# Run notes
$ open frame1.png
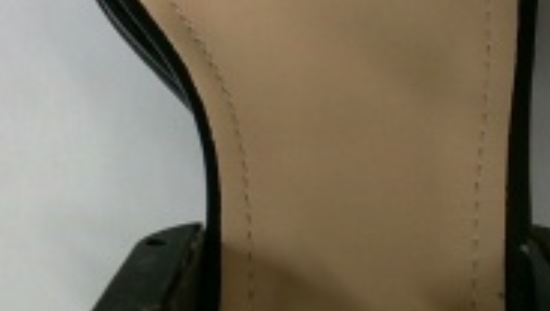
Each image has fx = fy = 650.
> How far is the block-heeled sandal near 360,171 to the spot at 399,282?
16 mm
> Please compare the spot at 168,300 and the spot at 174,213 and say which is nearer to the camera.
The spot at 168,300
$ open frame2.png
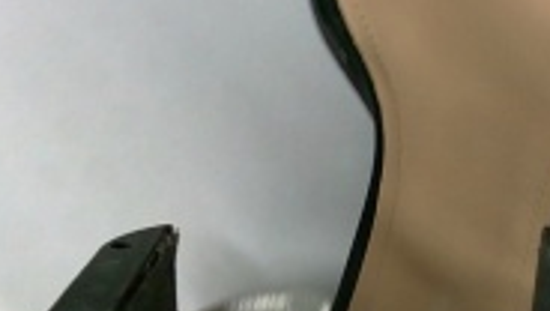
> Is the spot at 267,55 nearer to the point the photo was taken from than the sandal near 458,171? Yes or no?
No
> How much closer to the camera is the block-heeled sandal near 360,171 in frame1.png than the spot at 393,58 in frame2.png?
95 mm
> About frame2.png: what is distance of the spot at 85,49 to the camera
222 mm
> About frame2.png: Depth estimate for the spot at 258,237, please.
205 mm
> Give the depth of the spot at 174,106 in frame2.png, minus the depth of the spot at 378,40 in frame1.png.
123 mm
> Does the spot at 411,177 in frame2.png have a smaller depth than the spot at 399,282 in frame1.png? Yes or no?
No
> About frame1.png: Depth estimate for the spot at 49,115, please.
168 mm
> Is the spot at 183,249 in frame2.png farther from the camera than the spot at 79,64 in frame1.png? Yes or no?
Yes
